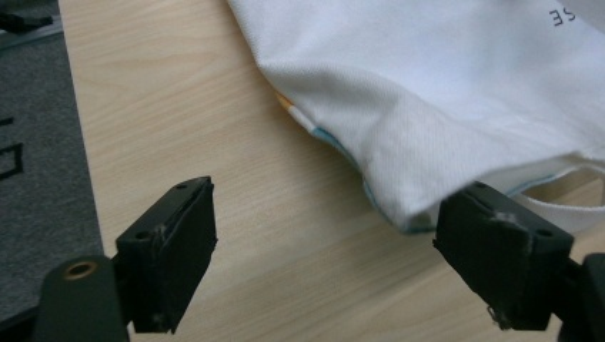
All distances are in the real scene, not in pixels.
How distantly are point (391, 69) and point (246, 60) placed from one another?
87 mm

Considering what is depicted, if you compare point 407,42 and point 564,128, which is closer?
point 564,128

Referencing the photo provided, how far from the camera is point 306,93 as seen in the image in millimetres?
142

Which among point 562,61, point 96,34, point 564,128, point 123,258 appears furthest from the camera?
point 96,34

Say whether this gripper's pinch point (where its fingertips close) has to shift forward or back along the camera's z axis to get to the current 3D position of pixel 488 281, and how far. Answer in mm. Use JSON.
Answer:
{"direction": "back", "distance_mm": 39}

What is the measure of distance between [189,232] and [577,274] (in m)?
0.088

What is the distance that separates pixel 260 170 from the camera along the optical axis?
0.163 m

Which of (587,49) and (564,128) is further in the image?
(587,49)

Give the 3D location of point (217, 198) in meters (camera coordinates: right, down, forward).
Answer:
(-0.043, 0.014, 0.156)

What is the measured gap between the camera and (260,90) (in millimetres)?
183

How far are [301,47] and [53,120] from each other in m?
1.023

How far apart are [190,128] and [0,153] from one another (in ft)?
3.392

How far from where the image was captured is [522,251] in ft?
0.213

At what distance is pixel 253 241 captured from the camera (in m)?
0.148

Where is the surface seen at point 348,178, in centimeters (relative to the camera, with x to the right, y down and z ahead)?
(2.4, 0.4, 16.2)

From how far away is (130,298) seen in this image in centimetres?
6.8

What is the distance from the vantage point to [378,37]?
178mm

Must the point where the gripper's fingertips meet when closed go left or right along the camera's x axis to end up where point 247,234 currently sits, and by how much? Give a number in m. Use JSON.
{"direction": "left", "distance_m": 0.036}

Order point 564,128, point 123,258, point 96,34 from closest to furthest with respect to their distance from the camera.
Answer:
point 123,258 < point 564,128 < point 96,34

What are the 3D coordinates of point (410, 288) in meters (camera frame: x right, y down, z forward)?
(0.049, 0.053, 0.141)

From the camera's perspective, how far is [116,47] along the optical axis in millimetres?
194

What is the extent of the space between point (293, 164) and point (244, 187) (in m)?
0.028

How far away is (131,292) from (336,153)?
0.120 metres

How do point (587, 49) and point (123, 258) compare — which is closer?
point (123, 258)

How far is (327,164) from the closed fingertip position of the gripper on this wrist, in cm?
5.2

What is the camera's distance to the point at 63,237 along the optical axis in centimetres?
77.8

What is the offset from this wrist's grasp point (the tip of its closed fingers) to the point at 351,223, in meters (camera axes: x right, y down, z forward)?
(0.015, 0.018, 0.039)
